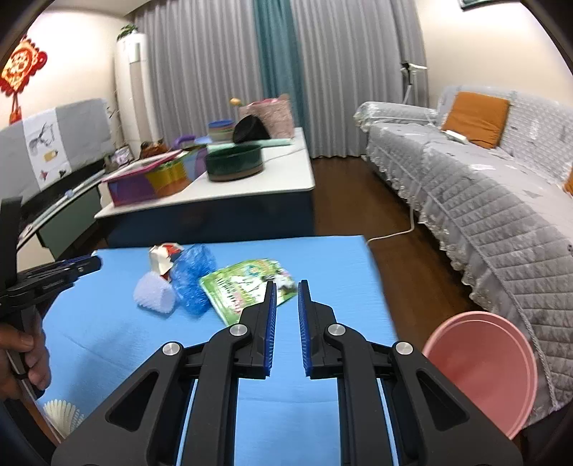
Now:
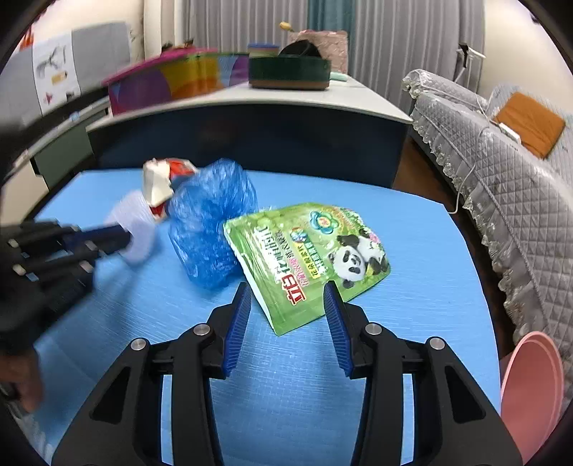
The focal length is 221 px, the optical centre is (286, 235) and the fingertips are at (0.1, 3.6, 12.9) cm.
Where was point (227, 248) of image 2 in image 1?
[202, 291]
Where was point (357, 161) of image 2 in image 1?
[286, 223]
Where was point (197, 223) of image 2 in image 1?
[186, 280]
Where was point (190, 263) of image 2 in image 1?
[185, 300]
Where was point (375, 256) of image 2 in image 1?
[285, 284]
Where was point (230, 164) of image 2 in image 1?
[199, 246]
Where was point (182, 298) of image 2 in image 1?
[183, 320]
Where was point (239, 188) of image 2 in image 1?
[206, 259]
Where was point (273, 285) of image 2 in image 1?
[226, 307]
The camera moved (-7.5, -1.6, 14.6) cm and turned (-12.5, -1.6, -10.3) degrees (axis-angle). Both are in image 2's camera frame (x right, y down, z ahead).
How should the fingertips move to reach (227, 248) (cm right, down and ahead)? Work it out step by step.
Same point in image 1: (202, 291)
Lens distortion: too large to triangulate
Depth ~ 15.9 cm
Right of the camera ~ -4.4 cm
Down from the camera ~ 1.0 cm
From the fingertips = (right, down, depth) - fingertips = (-4.4, 1.0, 15.9) - (0.1, 3.6, 12.9) = (-4.5, -2.6, 3.0) cm
Is that point where the fingertips would close? no
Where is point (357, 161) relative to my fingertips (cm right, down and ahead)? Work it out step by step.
Same point in image 1: (286, 223)
Lens distortion: too large to triangulate
Depth ~ 26.2 cm
Right of the camera ~ 9.2 cm
Down from the camera ~ -9.5 cm
From the fingertips = (right, down, depth) - fingertips = (9.2, -9.5, 26.2) - (0.1, 3.6, 12.9) = (9.1, -13.1, 13.3) cm
Is that point where the fingertips would close? no
